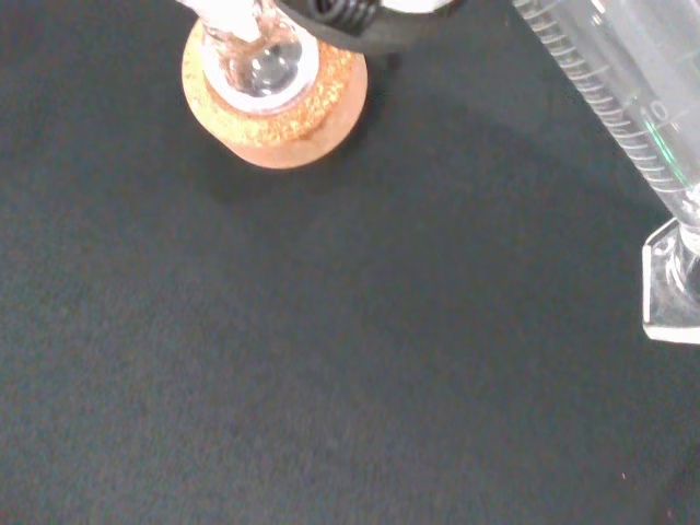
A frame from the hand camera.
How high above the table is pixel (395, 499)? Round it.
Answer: 0 centimeters
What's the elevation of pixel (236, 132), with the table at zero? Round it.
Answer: 3 centimeters
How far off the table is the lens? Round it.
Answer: 28 centimeters
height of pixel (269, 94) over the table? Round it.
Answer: 3 centimeters
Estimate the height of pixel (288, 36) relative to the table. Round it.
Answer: 4 centimeters
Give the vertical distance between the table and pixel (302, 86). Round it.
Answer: 3 centimeters
